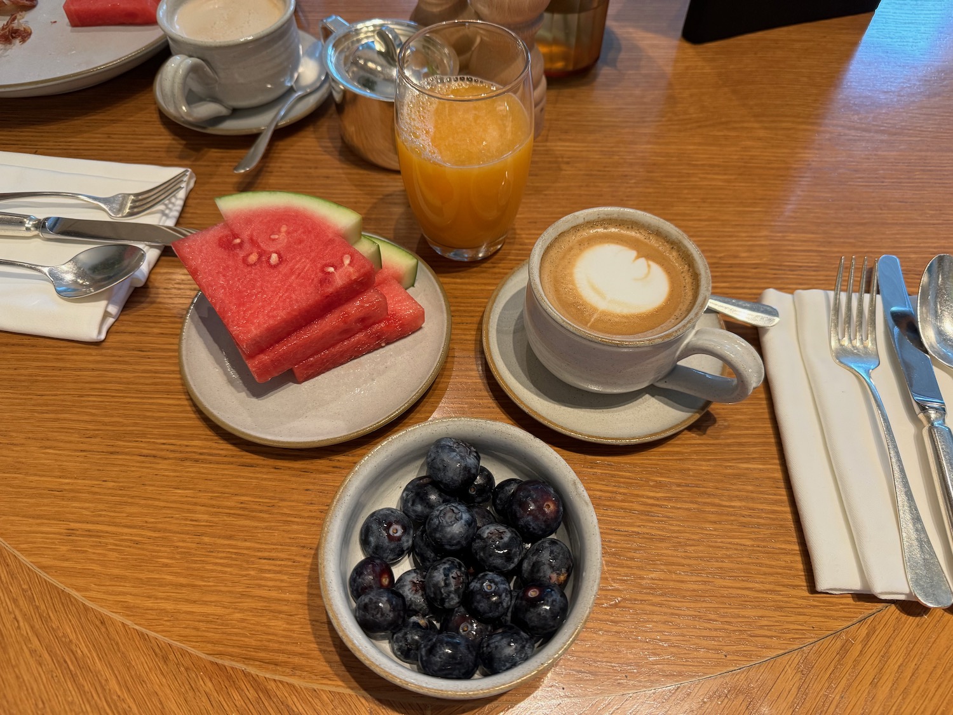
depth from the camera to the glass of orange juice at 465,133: 44.0 cm
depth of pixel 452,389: 44.1 cm
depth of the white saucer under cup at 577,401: 41.8 cm
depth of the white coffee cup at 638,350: 37.5 cm
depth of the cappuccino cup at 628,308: 40.3 cm
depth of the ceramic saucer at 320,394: 42.2 cm
